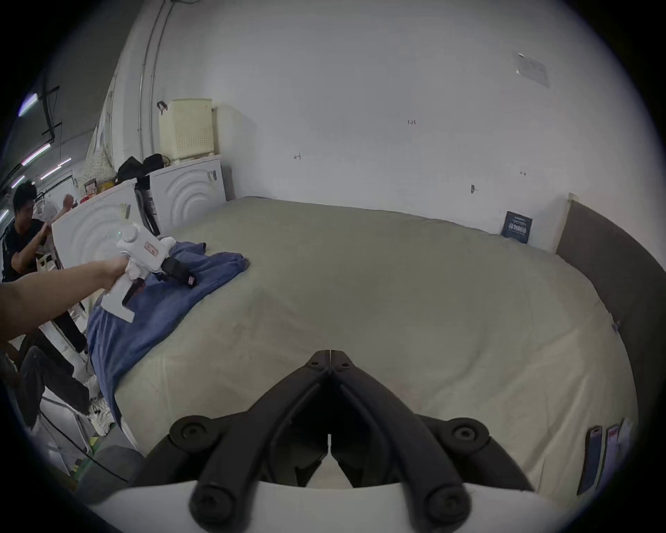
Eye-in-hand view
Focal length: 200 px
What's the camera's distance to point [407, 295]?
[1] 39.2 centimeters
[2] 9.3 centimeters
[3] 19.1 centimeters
1
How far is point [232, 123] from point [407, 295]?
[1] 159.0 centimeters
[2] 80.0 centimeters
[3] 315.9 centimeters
1
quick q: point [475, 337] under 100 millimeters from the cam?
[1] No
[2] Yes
1
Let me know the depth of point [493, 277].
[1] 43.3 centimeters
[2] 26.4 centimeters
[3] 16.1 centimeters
1
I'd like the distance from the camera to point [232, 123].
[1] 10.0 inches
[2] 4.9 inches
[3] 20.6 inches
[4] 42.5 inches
4
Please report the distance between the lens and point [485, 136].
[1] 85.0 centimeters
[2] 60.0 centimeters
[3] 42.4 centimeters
2
